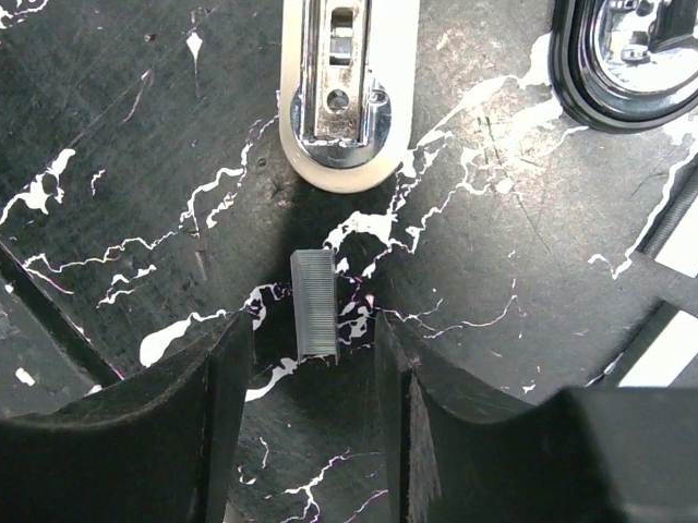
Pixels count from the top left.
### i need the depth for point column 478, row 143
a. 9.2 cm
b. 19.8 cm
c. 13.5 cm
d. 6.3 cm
c

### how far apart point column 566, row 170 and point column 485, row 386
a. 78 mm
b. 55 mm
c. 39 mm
a

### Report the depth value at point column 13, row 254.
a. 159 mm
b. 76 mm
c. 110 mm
a

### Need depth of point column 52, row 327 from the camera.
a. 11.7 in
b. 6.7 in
b

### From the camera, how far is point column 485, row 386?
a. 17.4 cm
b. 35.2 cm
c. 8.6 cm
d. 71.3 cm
c

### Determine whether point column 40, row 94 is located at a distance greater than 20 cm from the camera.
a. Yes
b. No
b

